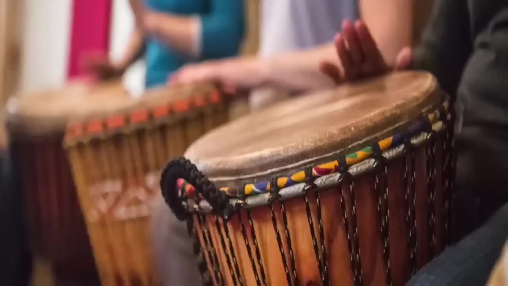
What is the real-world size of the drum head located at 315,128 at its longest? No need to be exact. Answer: Around 300 mm
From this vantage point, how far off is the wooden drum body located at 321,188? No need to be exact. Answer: Around 893 mm
